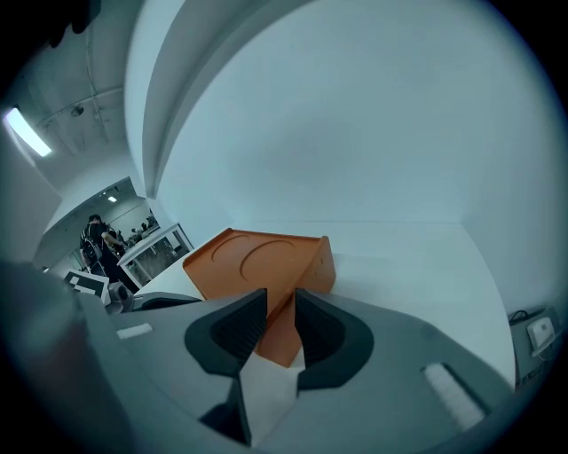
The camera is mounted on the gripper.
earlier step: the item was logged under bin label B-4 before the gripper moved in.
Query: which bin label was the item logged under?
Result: it was logged under bin label B-4.
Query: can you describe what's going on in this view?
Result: a gripper with dark jaws is right up by an orange object on a white surface, with plain pale walls behind it. off to the left the room opens up, with a person in dark clothes standing in the background and a bright light overhead.
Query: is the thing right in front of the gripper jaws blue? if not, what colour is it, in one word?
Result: orange
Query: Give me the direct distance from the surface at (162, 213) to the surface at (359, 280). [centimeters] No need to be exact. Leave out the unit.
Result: 340
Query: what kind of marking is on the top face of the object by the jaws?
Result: it has curved, arc-like lines on it.
